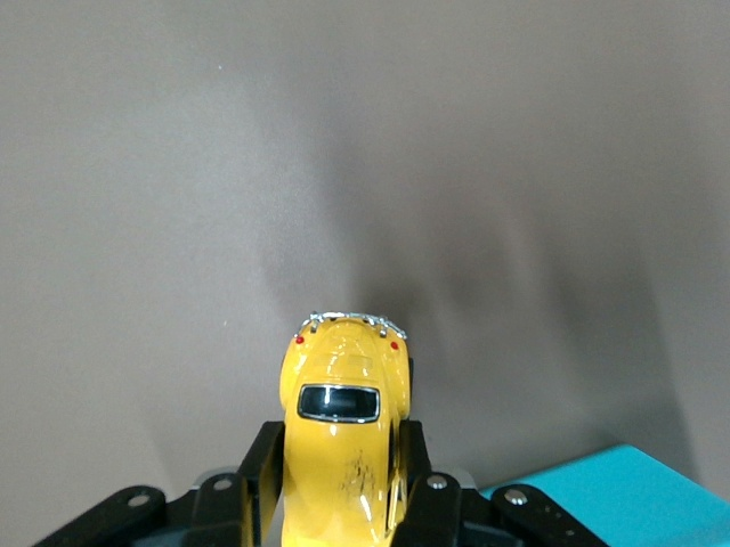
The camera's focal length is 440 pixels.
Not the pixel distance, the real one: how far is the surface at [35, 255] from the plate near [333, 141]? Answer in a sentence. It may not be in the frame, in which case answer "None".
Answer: None
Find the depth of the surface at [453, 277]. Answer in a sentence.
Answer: I'd estimate 0.27 m.
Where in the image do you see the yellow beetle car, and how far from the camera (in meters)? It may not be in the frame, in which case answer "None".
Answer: [342, 440], 0.14 m
